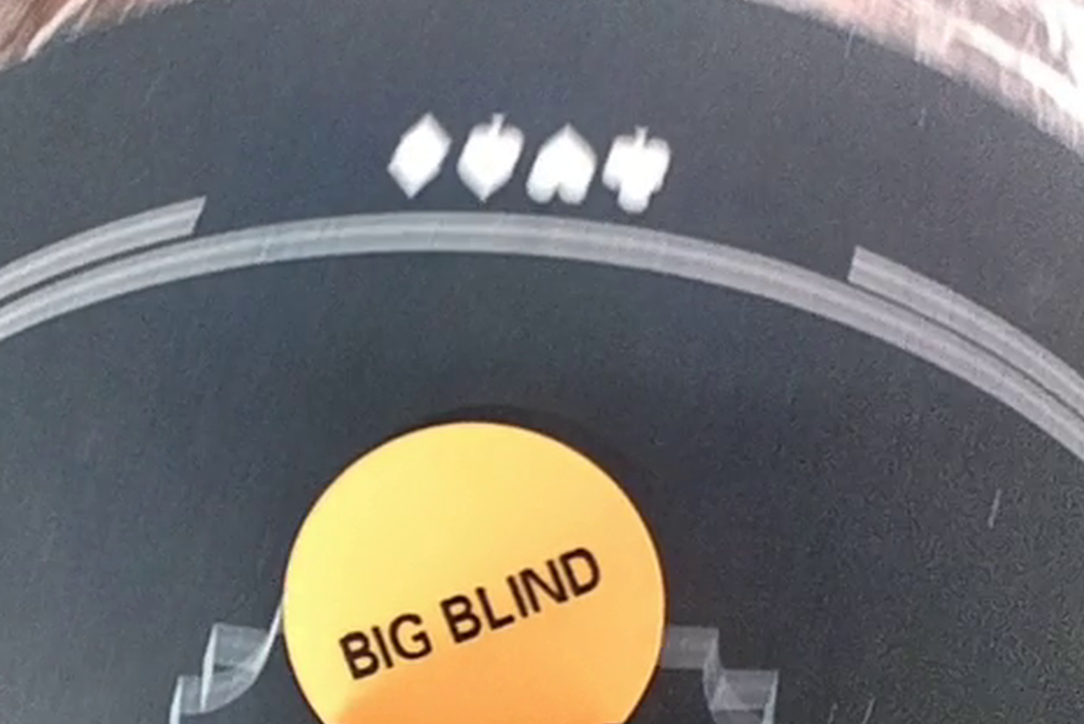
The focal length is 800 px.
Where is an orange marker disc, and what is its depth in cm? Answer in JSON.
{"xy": [475, 613], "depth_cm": 9.5}
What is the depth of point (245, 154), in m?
0.118
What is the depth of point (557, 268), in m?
0.111
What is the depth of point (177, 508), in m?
0.106
